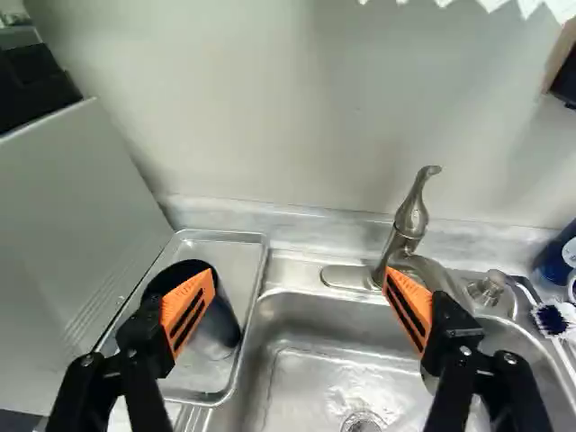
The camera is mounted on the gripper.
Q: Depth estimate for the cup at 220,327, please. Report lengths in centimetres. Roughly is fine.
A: 29 centimetres.
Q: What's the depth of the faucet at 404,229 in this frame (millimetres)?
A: 329 millimetres.
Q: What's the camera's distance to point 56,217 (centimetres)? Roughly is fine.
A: 27 centimetres.
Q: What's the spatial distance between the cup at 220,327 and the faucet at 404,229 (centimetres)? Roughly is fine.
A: 30 centimetres.
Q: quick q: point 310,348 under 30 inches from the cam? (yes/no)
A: Yes.
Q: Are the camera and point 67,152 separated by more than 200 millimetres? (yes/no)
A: Yes.
